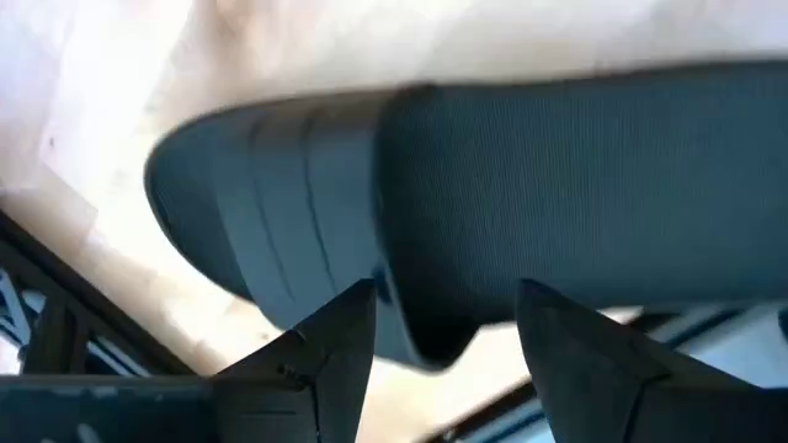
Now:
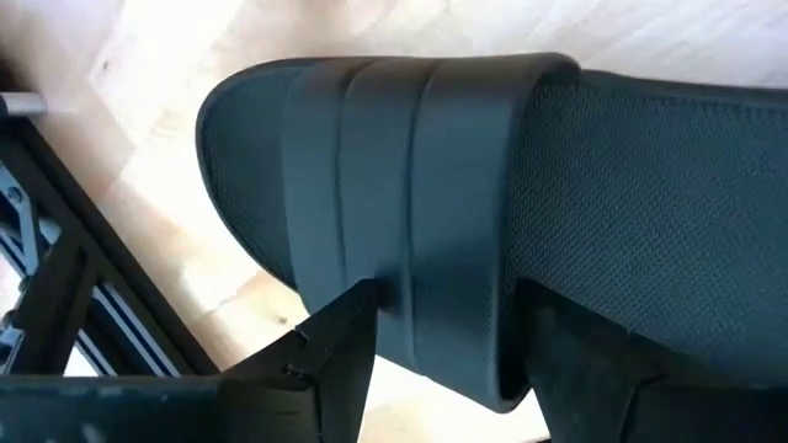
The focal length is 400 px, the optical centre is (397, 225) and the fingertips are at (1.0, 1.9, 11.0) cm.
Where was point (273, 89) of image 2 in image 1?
[199, 145]
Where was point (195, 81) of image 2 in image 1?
[136, 140]
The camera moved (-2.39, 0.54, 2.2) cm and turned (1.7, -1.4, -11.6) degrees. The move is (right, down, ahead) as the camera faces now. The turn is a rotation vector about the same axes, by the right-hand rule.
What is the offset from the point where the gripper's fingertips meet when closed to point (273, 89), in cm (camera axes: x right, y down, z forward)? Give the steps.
Same point in image 1: (199, 145)
Lens distortion: small
With the camera's turn undone = (199, 145) rotated by (-1.7, 1.4, 11.6) degrees = (231, 122)
Disparity in x = 231 - 273 = -42 px
Pixels from centre = 231 - 397 = -166 px
Depth = (focal length × move right - pixels from centre × move ahead) / disparity = (400 × (-2.39) - (-166) × 2.2) / (-42) = (-956 - (-365.2)) / (-42) = -590.8 / (-42) = 14.1 cm
Right of the camera = (x - centre x) × depth / focal length = (273 - 397) × 14.1 / 400 = -4.4 cm
Down from the camera = (y - centre y) × depth / focal length = (89 - 225) × 14.1 / 400 = -4.8 cm
From the fingertips = (right, down, depth) - fingertips = (-4.4, -4.8, 14.1) - (1.0, 1.9, 11.0) = (-5.4, -6.7, 3.1) cm
Would the fingertips close on that exact spot? no
